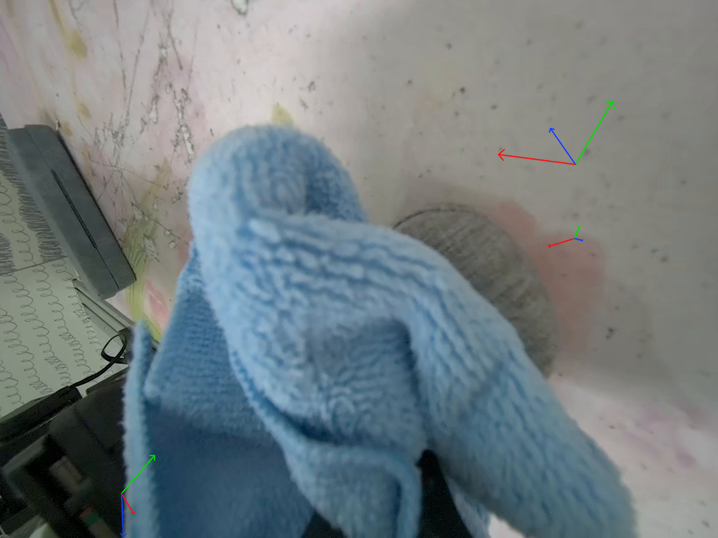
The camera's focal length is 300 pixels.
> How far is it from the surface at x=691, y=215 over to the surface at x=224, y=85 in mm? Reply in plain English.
Roughly 179 mm.
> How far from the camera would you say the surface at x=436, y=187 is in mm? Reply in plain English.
That's 102 mm.
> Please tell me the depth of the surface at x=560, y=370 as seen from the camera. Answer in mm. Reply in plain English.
Looks like 98 mm.
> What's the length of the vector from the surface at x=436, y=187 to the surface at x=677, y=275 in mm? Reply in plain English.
About 68 mm, straight-line.
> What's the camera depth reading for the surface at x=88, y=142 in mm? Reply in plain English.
281 mm from the camera.
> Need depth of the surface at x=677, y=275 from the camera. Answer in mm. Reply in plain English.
The camera is 71 mm from the surface at x=677, y=275.
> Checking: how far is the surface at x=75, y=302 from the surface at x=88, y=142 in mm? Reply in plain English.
Approximately 417 mm.
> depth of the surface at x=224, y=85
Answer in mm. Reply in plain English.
The surface at x=224, y=85 sits about 148 mm away.
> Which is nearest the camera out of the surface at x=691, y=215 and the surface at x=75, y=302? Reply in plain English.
The surface at x=691, y=215 is closer to the camera.
